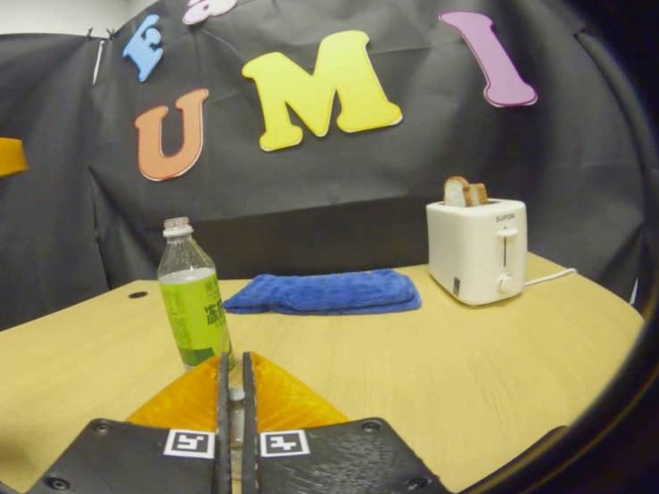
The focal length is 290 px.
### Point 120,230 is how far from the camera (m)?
0.790 m

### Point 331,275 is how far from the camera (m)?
0.609 m

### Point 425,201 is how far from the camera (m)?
0.589 m

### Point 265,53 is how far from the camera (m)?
0.596 m

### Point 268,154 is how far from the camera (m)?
0.650 m

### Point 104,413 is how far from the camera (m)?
0.180 m

